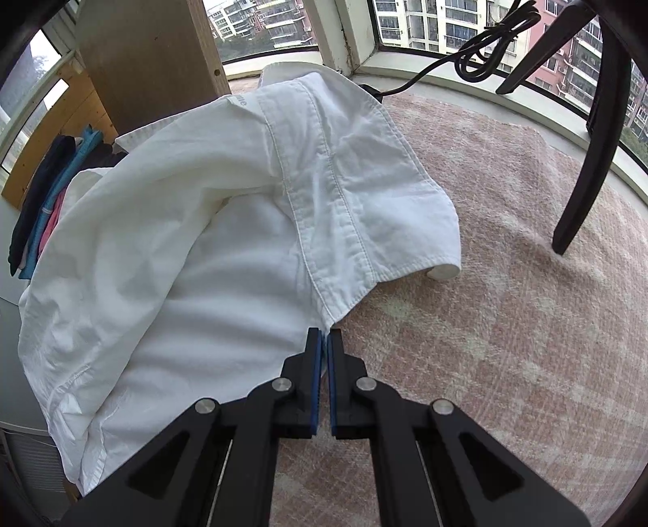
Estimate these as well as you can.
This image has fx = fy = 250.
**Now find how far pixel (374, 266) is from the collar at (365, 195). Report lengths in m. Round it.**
0.05

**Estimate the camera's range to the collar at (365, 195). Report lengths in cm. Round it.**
14

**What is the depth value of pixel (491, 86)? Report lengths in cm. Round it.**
15

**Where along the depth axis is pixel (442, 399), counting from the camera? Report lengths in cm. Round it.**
7

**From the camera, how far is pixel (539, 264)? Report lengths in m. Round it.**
0.11

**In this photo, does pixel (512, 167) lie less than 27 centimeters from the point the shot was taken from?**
Yes

